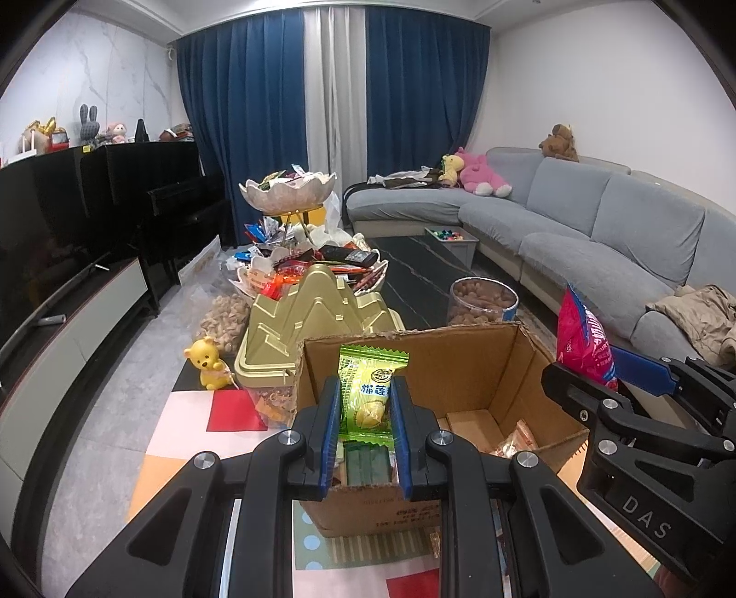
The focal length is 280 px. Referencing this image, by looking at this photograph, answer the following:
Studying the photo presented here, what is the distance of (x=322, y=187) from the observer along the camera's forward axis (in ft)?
1.582

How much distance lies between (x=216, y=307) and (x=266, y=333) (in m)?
0.214

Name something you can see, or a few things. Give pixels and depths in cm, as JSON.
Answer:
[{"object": "open box", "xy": [488, 367], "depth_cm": 30.2}, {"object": "green packet", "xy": [368, 391], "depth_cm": 11.5}, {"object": "heaped bowls", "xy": [305, 255], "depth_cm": 55.3}]

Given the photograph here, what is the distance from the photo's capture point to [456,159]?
7.232ft

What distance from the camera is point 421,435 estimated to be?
0.257ft

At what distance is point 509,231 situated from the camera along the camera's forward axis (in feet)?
4.167

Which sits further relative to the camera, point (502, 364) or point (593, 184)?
point (593, 184)

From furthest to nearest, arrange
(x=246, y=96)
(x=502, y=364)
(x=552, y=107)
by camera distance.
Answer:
(x=246, y=96)
(x=552, y=107)
(x=502, y=364)

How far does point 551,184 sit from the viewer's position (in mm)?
1515

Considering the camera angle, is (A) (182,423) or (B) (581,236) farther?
(B) (581,236)

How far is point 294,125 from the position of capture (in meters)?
2.018

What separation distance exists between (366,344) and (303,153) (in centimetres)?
244.1

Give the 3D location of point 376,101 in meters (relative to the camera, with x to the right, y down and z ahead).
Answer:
(0.102, -1.919, 2.047)

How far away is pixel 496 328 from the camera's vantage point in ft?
0.899

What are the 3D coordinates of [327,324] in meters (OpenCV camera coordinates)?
(-0.040, 0.013, 0.296)

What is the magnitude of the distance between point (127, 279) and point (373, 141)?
2253 millimetres

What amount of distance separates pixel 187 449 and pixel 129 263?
1.389 metres

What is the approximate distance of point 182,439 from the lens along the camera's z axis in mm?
316
